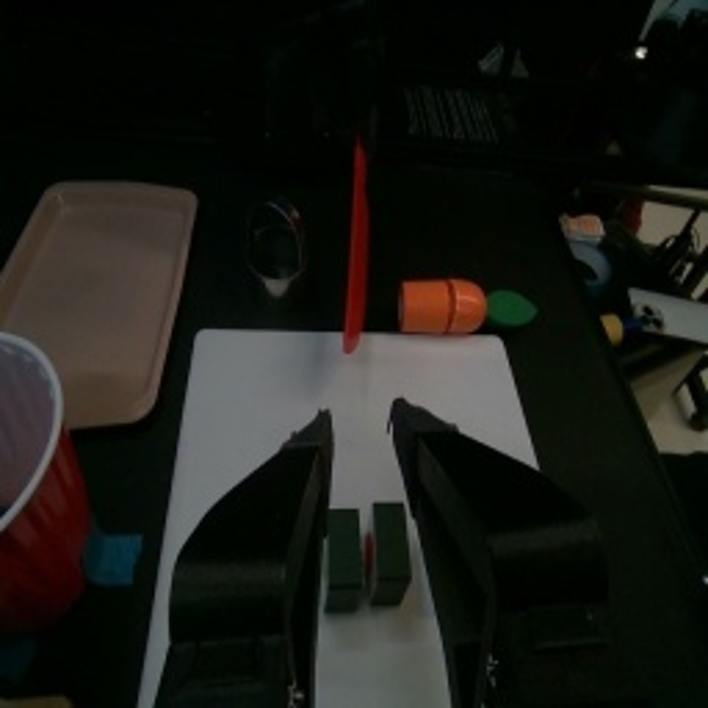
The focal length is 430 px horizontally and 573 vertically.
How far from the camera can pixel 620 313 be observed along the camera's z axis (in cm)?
60.6

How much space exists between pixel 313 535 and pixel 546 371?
31.4 centimetres

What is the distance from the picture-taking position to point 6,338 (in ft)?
0.68

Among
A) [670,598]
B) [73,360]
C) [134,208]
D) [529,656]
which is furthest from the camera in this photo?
[134,208]

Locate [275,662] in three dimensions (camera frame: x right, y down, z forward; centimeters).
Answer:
(-1.3, 3.6, 6.7)

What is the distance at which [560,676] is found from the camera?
6.4 centimetres

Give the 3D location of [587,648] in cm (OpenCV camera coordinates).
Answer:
(3.7, 3.4, 6.6)

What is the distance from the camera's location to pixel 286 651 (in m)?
0.07

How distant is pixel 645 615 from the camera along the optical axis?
0.28 m

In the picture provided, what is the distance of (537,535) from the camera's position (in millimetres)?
72

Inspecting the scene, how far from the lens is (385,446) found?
315 mm

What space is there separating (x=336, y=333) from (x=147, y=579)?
19.2 centimetres

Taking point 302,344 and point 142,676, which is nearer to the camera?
point 142,676

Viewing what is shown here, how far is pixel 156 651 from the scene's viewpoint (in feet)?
0.79

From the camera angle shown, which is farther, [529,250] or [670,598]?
[529,250]

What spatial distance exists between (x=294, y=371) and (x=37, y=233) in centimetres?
25.9

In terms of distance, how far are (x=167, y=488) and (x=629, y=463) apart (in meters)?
0.34

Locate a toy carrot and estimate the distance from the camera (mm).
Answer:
(443,308), 354 mm
